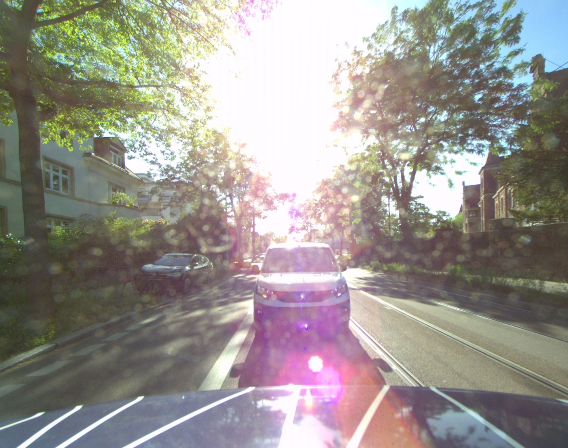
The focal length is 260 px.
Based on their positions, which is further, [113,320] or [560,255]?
[560,255]

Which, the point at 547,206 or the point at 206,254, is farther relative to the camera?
the point at 206,254

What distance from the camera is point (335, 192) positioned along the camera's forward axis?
84.0ft

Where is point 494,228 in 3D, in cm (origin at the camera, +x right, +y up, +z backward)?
(1041, -23, -1239)

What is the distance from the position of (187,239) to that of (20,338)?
23160 mm

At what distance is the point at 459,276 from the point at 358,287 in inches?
163

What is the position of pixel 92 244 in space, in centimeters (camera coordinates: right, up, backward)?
(-796, -92, -1142)

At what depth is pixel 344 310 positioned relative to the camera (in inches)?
166

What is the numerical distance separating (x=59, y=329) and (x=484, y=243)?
16989 millimetres

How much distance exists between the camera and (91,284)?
11255 mm

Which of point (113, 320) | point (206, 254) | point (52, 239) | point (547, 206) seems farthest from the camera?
point (206, 254)

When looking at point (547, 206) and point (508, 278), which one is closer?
point (508, 278)

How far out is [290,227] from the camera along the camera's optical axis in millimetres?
73011

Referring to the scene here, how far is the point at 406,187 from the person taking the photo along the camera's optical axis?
46.9 feet

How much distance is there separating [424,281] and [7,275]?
1653cm

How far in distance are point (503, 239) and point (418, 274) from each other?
4.16 m

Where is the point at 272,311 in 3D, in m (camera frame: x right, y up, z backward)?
(-0.18, -1.42, -4.14)

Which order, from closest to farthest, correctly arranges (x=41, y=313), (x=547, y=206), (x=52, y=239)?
(x=41, y=313), (x=52, y=239), (x=547, y=206)

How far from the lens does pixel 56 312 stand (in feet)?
19.5

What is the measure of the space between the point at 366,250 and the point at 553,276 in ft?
79.4

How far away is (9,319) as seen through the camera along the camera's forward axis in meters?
6.81

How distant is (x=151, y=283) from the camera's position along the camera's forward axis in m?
9.57

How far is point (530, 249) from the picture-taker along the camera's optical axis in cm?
1050
